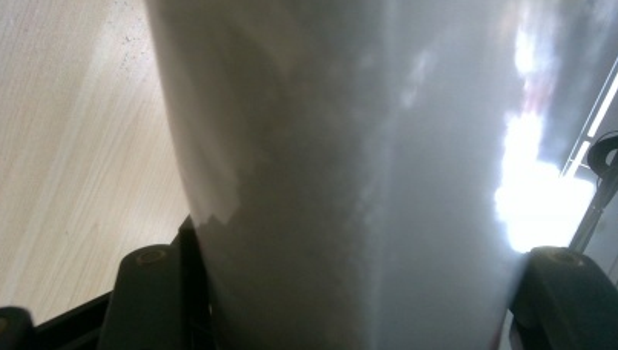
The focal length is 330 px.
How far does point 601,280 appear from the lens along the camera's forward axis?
0.213ft

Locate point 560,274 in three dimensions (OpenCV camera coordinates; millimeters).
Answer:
(49, 19, 66)

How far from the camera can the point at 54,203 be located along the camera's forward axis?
0.732 feet

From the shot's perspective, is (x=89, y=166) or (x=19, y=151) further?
(x=89, y=166)

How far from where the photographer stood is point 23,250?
0.217 m

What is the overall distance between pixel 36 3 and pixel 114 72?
70 millimetres

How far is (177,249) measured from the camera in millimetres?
75

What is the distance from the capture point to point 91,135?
226 mm

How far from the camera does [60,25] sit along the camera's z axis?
0.166 meters

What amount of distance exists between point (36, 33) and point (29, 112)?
0.042 m

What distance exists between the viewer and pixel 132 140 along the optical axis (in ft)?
0.910

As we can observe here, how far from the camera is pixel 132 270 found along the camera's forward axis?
67 millimetres

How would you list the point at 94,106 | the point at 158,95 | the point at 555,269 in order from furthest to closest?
the point at 158,95 > the point at 94,106 > the point at 555,269

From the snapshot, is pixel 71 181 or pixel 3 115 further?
pixel 71 181

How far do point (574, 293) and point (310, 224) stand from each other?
50mm

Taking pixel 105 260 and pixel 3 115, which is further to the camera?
pixel 105 260

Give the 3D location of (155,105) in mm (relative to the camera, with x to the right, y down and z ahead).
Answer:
(-133, -61, 285)

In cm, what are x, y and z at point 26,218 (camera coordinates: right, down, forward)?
(-17.8, 2.8, 20.6)

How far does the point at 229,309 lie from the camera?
0.072 meters

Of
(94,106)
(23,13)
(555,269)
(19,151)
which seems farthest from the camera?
(94,106)

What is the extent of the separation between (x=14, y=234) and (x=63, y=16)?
136 millimetres

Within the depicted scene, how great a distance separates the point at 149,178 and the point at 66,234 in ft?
0.326

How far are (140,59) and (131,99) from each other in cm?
3.1
